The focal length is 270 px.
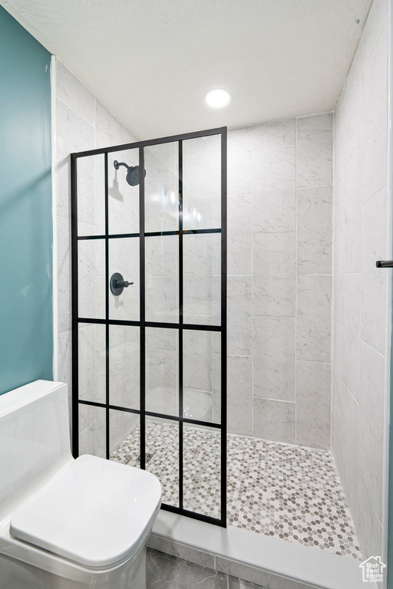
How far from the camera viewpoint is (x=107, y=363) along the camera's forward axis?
1499mm

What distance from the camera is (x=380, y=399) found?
103 cm

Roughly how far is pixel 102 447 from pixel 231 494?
788 mm

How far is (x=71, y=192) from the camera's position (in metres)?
1.52

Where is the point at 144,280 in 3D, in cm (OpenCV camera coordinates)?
(-26, -7, 139)

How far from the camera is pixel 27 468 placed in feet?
3.48

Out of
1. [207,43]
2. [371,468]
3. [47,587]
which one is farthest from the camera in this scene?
[207,43]

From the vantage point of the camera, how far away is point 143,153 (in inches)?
53.7

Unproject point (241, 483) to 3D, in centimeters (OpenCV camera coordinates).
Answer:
(27, 112, 162)

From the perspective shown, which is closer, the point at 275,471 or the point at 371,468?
the point at 371,468

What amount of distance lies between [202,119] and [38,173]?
1.23 metres

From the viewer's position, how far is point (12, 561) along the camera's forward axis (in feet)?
2.99

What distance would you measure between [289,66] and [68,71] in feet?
3.92

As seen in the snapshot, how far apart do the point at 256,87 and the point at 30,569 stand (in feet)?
7.99

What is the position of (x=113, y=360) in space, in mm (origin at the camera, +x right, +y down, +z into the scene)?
(-456, 364, 1499)

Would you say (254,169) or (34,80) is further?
(254,169)

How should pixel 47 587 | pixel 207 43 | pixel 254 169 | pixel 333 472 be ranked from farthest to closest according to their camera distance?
pixel 254 169
pixel 333 472
pixel 207 43
pixel 47 587

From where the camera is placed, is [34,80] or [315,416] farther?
[315,416]

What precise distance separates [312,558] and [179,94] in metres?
2.48

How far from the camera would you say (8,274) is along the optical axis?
3.83 feet

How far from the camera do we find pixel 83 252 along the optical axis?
1533 millimetres

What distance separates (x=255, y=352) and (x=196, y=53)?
1850mm

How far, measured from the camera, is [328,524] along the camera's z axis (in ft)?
4.41
